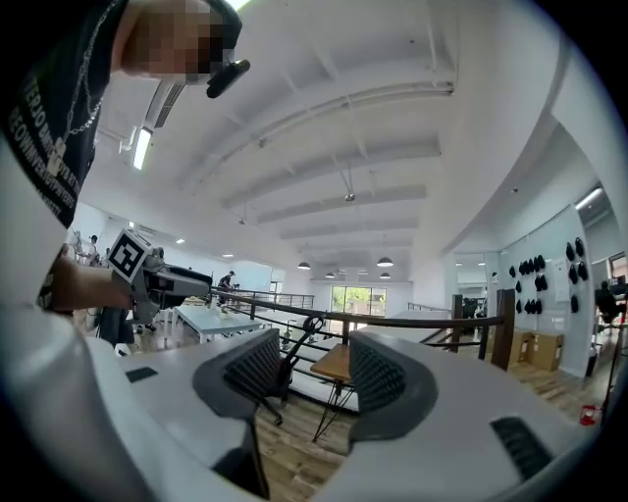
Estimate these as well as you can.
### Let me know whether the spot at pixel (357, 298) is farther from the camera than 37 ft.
nope

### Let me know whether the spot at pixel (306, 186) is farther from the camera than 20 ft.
nope

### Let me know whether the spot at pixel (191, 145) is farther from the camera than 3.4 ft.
yep

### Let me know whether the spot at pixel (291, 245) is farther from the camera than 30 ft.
nope

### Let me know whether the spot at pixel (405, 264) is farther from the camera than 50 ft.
nope

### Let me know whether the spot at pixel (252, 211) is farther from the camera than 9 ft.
yep

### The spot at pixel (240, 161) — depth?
8.4 ft

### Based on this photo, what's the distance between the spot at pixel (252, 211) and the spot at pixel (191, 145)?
9.8 ft

